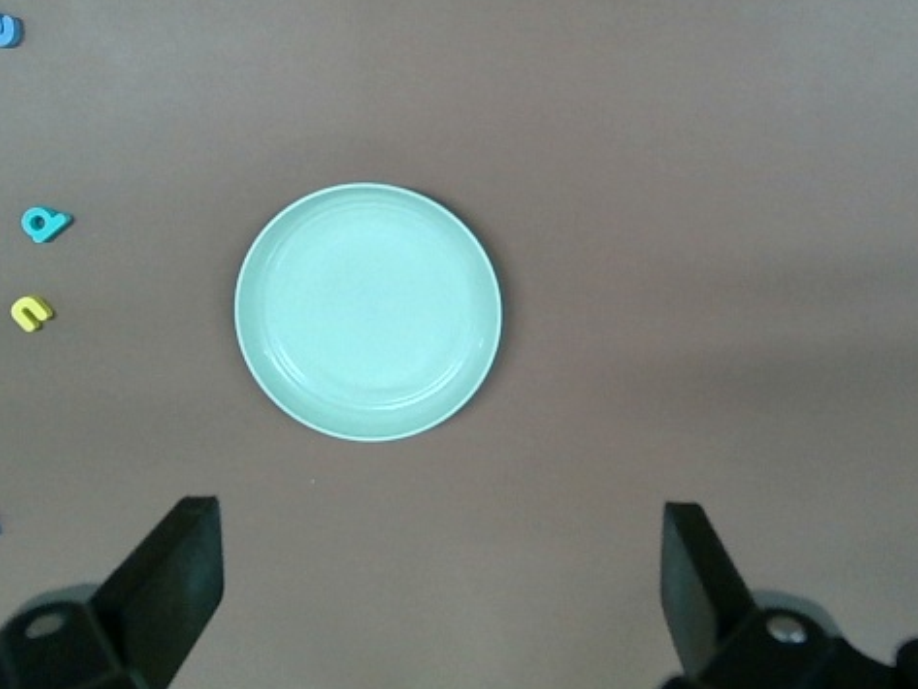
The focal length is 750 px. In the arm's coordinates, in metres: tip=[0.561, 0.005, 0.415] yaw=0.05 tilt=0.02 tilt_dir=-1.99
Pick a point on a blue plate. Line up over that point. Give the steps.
Blue plate: pixel (365, 295)
Going straight down, the gripper lands at: (483, 254)
Error right in the image ≈ -0.092 m
Error up in the image ≈ -0.034 m
Image right, in the arm's axes = (cos(yaw), sin(yaw)) = (cos(0.05), sin(0.05)) = (0.999, 0.050)
Image up, in the arm's axes = (-sin(yaw), cos(yaw)) = (-0.050, 0.999)
Move = error right * image right + error up * image up = -0.092 * (0.999, 0.050) + (-0.034) * (-0.050, 0.999) = (-0.090, -0.039) m
Target = tip + move = (0.561, 0.005) + (-0.090, -0.039) = (0.471, -0.034) m
Length of the move = sqrt((-0.090)^2 + (-0.039)^2) = 0.098 m
Lined up before the move (within 0.02 m)? 0.098 >= 0.02, so no
